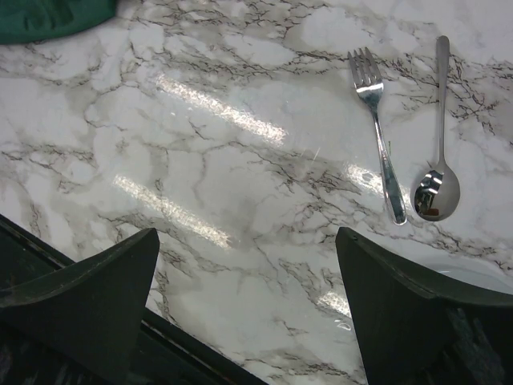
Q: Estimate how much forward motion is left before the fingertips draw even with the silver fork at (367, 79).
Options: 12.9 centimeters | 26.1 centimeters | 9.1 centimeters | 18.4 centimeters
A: 18.4 centimeters
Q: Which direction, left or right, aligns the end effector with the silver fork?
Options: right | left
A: right
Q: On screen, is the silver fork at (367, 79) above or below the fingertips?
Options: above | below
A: above
